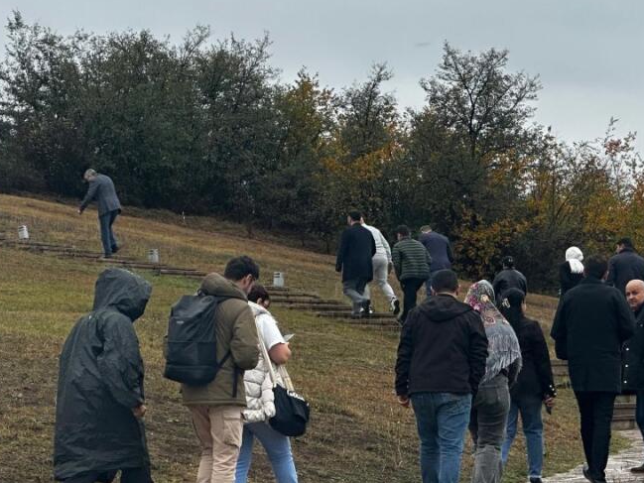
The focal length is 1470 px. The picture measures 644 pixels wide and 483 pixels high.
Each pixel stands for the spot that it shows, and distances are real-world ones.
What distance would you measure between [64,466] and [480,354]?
3.28 m

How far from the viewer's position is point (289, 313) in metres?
27.3

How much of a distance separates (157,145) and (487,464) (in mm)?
44926

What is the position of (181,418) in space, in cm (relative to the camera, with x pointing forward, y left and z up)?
(1534, 146, -183)

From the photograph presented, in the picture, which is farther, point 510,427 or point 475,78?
point 475,78

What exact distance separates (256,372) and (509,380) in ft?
8.36

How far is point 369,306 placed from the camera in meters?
27.2

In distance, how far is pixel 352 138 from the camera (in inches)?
2330

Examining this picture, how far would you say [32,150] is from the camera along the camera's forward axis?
186 feet

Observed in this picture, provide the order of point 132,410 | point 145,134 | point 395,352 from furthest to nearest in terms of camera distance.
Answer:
point 145,134 → point 395,352 → point 132,410

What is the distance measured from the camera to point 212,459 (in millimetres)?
9869

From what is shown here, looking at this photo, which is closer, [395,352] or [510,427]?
[510,427]

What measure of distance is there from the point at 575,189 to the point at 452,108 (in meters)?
4.92

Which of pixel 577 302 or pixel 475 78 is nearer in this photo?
pixel 577 302

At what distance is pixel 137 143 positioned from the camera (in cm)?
5591

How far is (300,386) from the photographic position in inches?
707

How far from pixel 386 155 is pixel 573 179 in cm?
645

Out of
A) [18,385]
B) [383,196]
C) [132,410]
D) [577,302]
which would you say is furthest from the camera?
[383,196]

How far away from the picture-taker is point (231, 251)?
40422 mm

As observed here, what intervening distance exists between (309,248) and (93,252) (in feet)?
68.0

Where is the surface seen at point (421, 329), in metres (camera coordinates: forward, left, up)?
(11.14, -0.75, -0.67)

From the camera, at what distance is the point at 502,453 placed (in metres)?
12.0

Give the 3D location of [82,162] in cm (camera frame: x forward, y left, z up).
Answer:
(5572, 900, 299)
